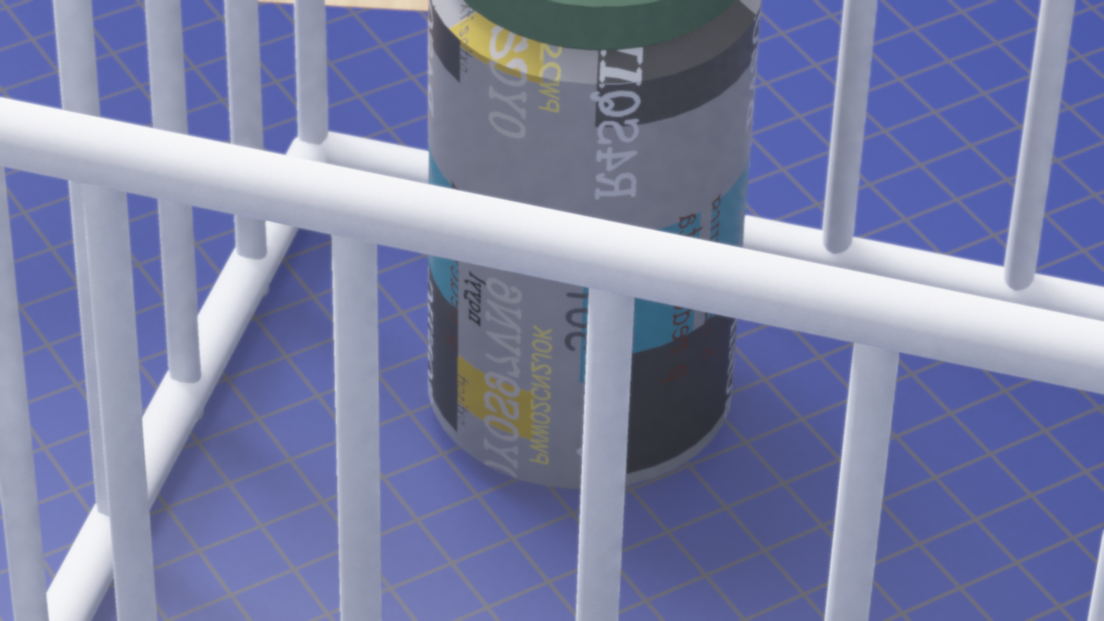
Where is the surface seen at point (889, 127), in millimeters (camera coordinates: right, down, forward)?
(88, -48, 951)

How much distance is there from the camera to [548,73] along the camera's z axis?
761 mm

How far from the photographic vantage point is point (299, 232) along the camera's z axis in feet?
3.00

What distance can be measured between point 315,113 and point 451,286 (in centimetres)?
10.9

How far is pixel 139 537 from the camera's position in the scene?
2.228 feet

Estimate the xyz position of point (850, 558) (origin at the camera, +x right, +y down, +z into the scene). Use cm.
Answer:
(5.2, 4.3, 62.8)

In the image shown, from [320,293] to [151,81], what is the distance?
0.380ft

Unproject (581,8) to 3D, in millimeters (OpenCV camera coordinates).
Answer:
(6, -63, 751)

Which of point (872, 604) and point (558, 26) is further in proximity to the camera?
point (872, 604)

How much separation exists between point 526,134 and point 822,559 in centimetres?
13.0

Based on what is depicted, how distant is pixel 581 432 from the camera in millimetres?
827

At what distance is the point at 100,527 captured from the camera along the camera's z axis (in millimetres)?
816

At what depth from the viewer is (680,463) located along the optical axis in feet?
2.77

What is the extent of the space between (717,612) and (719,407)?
55 millimetres

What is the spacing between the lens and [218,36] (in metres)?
0.97

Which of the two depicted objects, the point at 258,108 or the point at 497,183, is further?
the point at 258,108

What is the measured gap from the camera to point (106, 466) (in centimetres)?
66.8

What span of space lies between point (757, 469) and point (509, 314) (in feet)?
0.27

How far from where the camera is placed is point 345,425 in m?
0.64

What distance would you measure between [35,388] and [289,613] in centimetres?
9.7

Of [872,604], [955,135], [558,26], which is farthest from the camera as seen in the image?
[955,135]

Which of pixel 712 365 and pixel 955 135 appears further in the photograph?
pixel 955 135

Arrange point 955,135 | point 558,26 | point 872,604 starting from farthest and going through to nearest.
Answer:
point 955,135
point 872,604
point 558,26
